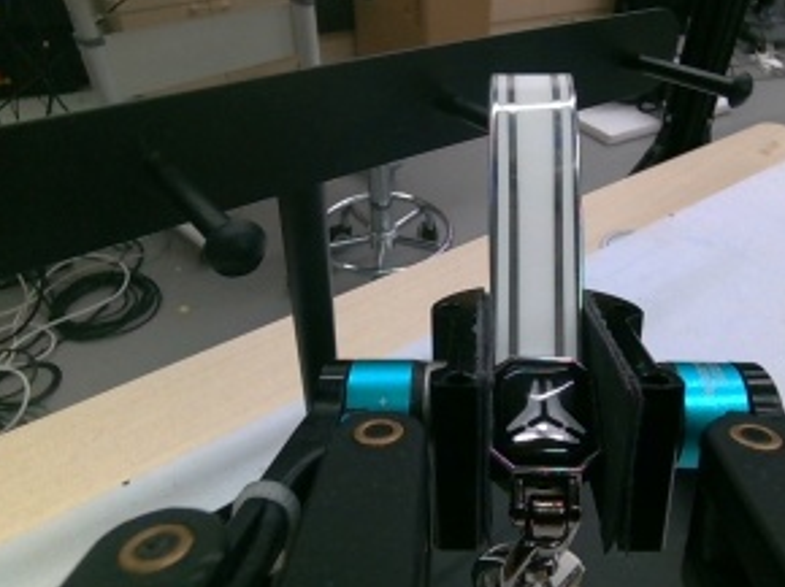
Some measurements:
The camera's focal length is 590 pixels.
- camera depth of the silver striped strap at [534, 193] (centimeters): 10.3
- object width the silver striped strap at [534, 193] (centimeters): 1.5
